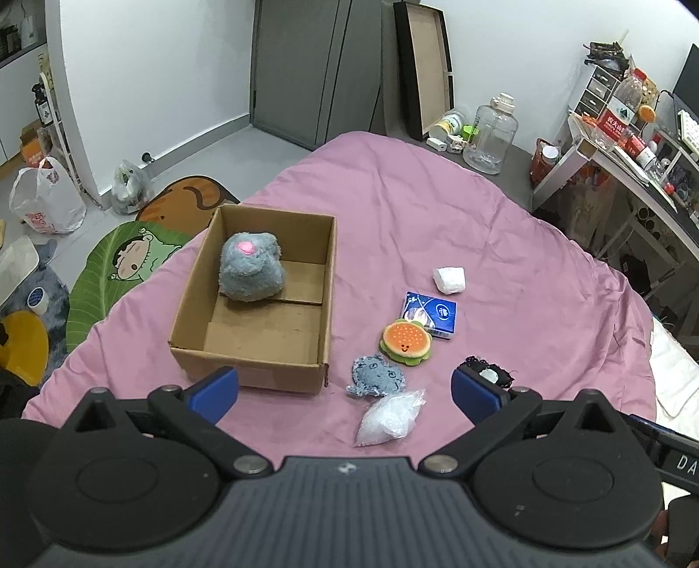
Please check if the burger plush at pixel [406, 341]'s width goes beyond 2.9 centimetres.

yes

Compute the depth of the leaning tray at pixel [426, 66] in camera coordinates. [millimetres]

786 millimetres

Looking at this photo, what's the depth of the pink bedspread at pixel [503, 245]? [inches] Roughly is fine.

22 inches

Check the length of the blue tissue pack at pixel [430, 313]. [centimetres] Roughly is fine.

7 centimetres

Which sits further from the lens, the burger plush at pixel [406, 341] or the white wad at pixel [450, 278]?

the white wad

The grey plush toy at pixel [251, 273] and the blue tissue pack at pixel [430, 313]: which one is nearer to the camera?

the grey plush toy

